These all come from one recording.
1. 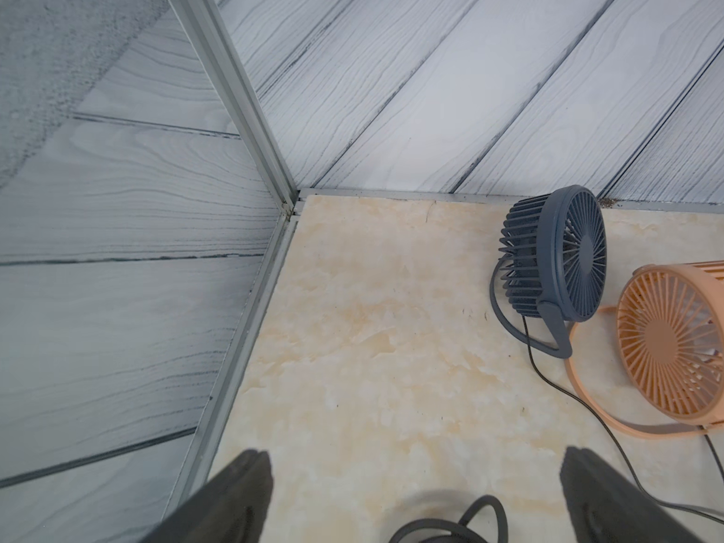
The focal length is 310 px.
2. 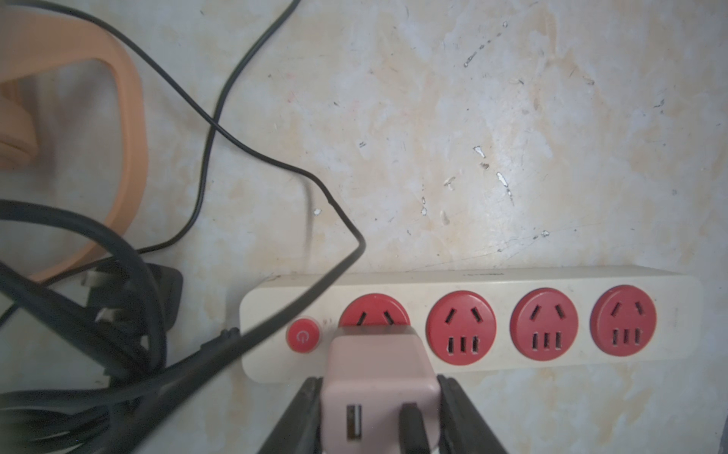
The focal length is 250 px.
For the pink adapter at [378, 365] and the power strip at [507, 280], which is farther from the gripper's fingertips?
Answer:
The power strip.
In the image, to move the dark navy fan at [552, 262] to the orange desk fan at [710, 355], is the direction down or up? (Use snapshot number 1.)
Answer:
Down.
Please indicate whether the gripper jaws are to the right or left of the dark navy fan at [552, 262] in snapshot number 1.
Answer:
Left.
